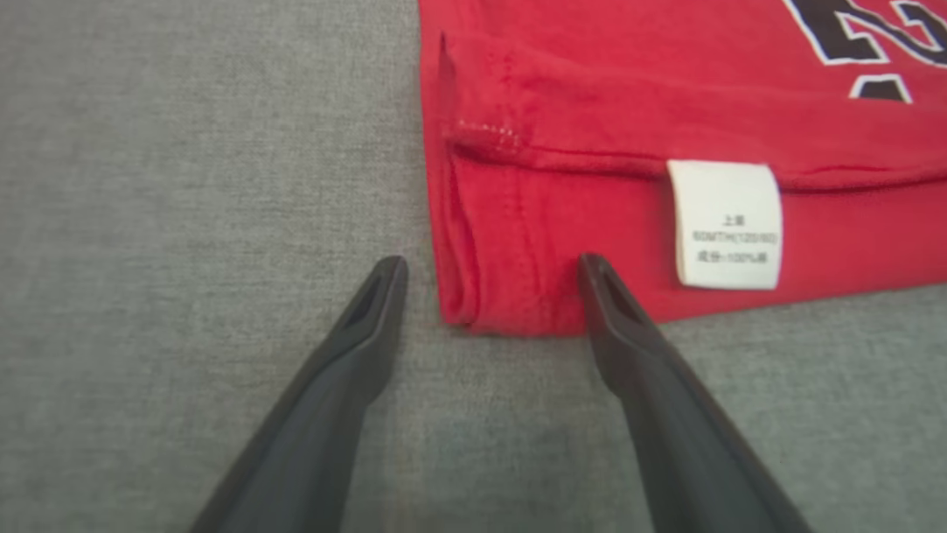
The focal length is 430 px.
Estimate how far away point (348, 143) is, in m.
0.116
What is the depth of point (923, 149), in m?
0.122
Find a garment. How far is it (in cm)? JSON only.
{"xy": [817, 39], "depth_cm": 15.3}
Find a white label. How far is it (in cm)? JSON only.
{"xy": [727, 192], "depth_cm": 10.1}
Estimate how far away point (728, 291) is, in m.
0.104
